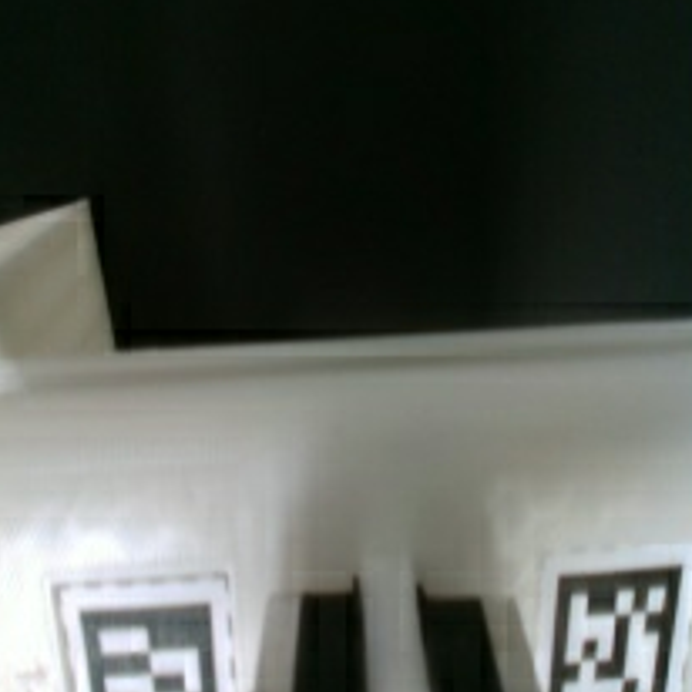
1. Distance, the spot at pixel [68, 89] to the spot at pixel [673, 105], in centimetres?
16
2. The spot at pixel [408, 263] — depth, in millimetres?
145
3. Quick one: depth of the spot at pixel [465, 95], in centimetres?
14
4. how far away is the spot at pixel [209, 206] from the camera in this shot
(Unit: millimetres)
140
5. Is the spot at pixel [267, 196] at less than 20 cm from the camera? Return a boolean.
True
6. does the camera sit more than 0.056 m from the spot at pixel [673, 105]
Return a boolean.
True
